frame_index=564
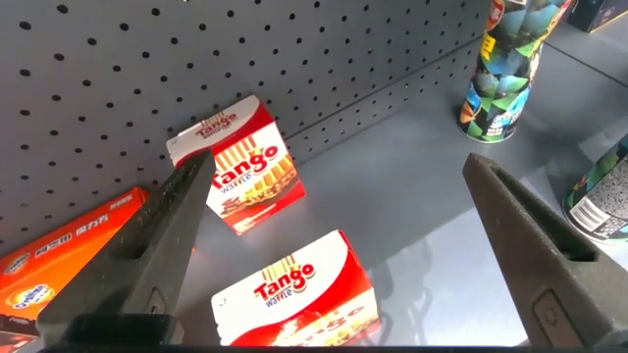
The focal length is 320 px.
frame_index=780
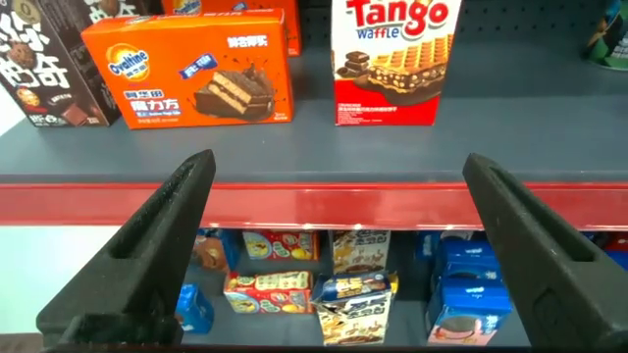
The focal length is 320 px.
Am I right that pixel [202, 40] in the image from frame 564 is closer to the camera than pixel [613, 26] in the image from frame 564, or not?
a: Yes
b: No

a: Yes

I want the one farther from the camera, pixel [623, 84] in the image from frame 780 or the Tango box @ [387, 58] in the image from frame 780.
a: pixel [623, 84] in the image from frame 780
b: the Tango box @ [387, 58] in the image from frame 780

a: pixel [623, 84] in the image from frame 780

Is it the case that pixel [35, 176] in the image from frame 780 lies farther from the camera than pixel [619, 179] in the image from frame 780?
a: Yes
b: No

a: Yes

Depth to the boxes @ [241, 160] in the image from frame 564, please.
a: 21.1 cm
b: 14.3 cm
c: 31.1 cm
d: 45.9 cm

c: 31.1 cm

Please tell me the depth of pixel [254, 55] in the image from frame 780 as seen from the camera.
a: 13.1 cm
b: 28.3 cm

b: 28.3 cm

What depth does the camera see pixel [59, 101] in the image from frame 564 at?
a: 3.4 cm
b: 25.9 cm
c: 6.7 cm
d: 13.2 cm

b: 25.9 cm

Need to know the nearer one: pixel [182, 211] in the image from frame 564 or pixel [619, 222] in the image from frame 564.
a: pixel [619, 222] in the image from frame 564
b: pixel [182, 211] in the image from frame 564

b: pixel [182, 211] in the image from frame 564

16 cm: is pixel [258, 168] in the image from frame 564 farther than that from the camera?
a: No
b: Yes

b: Yes

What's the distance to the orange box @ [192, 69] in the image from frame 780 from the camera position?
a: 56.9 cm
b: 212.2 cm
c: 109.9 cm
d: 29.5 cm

d: 29.5 cm

